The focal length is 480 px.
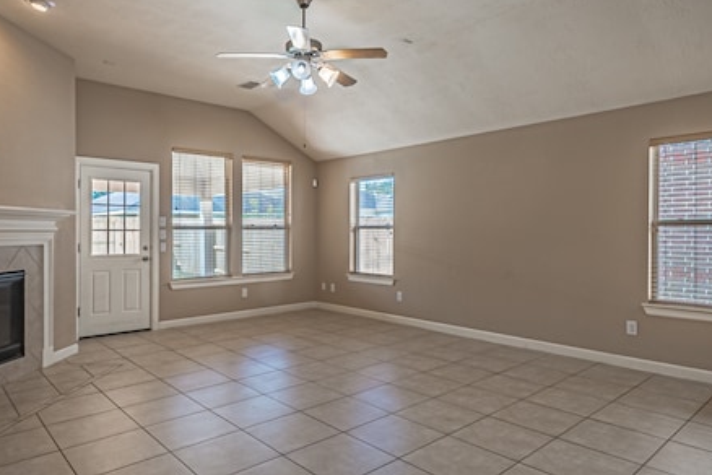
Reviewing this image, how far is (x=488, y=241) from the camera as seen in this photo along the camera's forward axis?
221 inches

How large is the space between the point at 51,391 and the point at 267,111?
4397mm

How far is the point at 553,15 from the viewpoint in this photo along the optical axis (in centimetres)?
379

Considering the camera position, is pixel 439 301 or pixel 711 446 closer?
pixel 711 446

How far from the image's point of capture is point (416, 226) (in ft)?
21.0

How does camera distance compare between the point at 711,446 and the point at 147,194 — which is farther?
the point at 147,194

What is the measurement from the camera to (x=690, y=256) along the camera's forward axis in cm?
426

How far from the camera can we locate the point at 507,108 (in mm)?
5051

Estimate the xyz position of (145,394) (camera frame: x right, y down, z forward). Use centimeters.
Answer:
(-165, 122, 375)

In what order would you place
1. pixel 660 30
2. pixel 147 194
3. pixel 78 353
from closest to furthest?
pixel 660 30 → pixel 78 353 → pixel 147 194

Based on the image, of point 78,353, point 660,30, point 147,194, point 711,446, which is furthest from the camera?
point 147,194

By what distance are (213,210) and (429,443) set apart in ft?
15.4

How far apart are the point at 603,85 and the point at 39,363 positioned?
5.73m

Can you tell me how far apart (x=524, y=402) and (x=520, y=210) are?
2.31 m

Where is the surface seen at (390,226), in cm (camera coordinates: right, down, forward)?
(49, -16, 679)

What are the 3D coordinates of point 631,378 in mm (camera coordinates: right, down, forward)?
(2388, 1215, 4282)

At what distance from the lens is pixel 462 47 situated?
175 inches

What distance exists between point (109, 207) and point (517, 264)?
476 centimetres

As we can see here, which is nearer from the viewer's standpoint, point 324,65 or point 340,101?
point 324,65

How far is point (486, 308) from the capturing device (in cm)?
564

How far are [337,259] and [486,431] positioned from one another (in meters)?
4.61

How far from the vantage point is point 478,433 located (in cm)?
313

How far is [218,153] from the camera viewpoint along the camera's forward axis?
659cm
